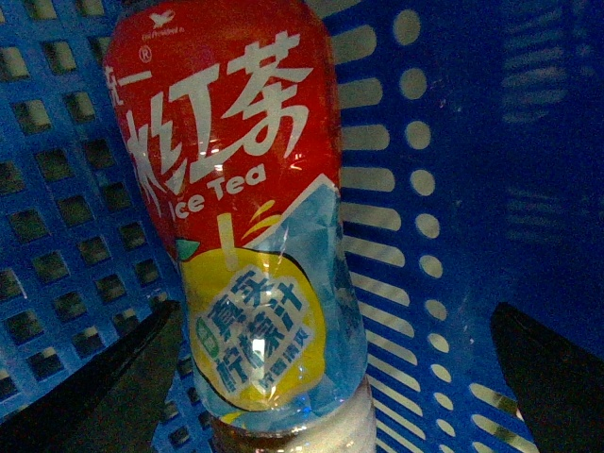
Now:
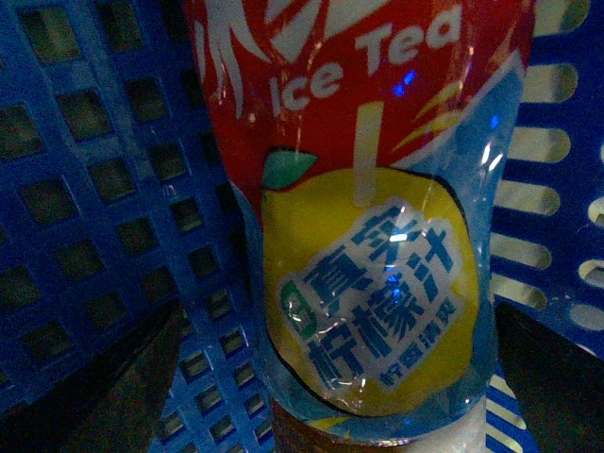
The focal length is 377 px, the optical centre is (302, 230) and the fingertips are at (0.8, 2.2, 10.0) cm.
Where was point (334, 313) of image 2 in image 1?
[228, 338]
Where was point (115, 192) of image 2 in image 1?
[95, 258]
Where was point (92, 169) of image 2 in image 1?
[79, 245]
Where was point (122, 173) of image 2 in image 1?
[100, 244]
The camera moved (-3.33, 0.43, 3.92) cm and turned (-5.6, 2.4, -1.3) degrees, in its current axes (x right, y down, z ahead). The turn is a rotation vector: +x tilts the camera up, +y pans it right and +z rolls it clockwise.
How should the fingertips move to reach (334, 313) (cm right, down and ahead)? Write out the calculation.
Match in image 1: (228, 338)
Lens distortion: small
With the camera's turn undone = (228, 338) rotated by (5.6, -2.4, 1.3) degrees = (211, 298)
Disparity in x = 211 - 334 = -123 px
Pixels from centre = 211 - 302 = -91 px
Depth = (focal length * move right - pixels from centre * move ahead) / disparity = (377 * (-3.33) - (-91) * 3.92) / (-123) = (-1255.41 - (-356.72)) / (-123) = -898.69 / (-123) = 7.3 cm
Right of the camera = (x - centre x) * depth / focal length = (334 - 302) * 7.3 / 377 = 0.6 cm
Down from the camera = (y - centre y) * depth / focal length = (313 - 230) * 7.3 / 377 = 1.6 cm
From the fingertips = (right, down, depth) - fingertips = (0.6, 1.6, 7.3) - (0.8, 2.2, 10.0) = (-0.2, -0.6, -2.7) cm
Is that point where the fingertips would close? no
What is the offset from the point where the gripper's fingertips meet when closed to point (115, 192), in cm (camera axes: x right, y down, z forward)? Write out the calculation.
Match in image 1: (95, 258)
Lens distortion: small
With the camera's turn undone = (95, 258) rotated by (5.6, -2.4, 1.3) degrees = (74, 216)
Disparity in x = 74 - 115 = -41 px
Pixels from centre = 74 - 302 = -228 px
Depth = (focal length * move right - pixels from centre * move ahead) / disparity = (377 * (-3.33) - (-228) * 3.92) / (-41) = (-1255.41 - (-893.76)) / (-41) = -361.65 / (-41) = 8.8 cm
Right of the camera = (x - centre x) * depth / focal length = (115 - 302) * 8.8 / 377 = -4.4 cm
Down from the camera = (y - centre y) * depth / focal length = (192 - 230) * 8.8 / 377 = -0.9 cm
From the fingertips = (right, down, depth) - fingertips = (-4.4, -0.9, 8.8) - (0.8, 2.2, 10.0) = (-5.2, -3.1, -1.2) cm
Is that point where the fingertips would close? no
